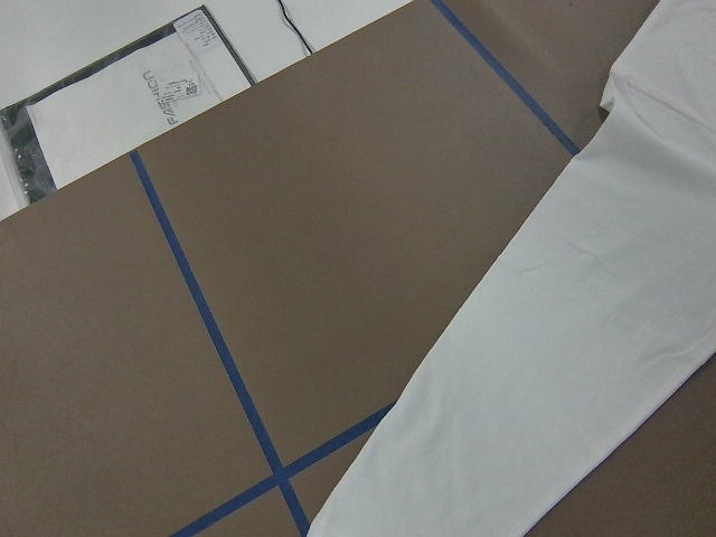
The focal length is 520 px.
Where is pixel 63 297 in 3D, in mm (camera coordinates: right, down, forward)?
(-306, 26, 539)

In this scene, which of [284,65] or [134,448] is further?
[284,65]

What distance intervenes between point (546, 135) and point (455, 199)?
11.8 centimetres

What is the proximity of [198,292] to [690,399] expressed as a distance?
1.486 ft

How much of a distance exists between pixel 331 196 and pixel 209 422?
251 millimetres

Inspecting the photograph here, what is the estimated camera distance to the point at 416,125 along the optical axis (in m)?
0.562

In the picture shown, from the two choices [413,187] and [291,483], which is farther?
[413,187]

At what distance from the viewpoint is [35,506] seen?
0.464 m

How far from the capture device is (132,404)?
487 millimetres

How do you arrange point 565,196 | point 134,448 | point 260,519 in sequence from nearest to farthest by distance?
point 260,519 < point 134,448 < point 565,196

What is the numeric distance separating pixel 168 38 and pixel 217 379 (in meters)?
0.578

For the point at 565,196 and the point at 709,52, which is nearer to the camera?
the point at 565,196

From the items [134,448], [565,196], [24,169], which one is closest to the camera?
[134,448]

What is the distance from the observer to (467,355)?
466mm

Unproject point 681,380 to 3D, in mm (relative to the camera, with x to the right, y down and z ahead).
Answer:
(271, 92, 434)

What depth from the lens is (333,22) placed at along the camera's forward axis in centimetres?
77.2

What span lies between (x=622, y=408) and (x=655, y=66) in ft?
1.196

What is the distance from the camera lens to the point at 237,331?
0.501m

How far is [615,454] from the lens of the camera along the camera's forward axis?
42.2 cm

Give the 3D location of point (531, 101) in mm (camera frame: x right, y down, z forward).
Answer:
(185, -182, 555)

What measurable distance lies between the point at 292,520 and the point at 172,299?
240 mm

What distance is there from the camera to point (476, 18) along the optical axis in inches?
23.89

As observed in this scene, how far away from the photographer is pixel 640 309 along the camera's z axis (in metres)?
0.460
